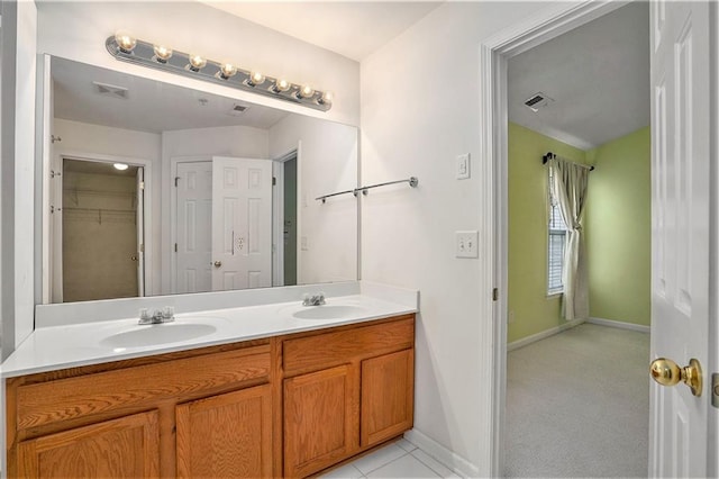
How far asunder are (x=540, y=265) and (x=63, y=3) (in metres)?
4.39

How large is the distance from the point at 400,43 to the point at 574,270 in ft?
12.1

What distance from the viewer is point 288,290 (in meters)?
2.09

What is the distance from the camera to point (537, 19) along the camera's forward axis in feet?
4.58

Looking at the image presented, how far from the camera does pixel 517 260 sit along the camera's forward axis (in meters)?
3.61

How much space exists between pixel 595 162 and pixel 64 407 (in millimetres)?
5762

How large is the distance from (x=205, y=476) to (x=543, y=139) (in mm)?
4331

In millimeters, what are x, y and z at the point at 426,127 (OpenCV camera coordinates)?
(368, -616, 1869)

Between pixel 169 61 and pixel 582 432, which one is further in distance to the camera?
pixel 582 432

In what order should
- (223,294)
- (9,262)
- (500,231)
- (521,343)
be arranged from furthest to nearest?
(521,343)
(223,294)
(500,231)
(9,262)

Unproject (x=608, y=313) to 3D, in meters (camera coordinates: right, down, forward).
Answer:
(3.37, 1.00, 4.59)

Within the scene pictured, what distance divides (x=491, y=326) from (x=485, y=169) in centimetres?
72

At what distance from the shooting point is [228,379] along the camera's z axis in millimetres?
1343

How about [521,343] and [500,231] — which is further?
[521,343]

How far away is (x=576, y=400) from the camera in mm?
2438

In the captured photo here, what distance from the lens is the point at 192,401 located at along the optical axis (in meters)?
1.28

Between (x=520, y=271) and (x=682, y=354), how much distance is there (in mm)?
3189

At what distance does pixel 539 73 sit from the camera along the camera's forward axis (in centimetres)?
262

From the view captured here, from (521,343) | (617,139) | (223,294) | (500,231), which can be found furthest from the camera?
(617,139)

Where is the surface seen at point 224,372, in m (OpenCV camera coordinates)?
(-0.53, 0.52, 1.33)

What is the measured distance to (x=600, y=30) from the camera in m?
2.17

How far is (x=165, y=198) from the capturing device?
179 cm
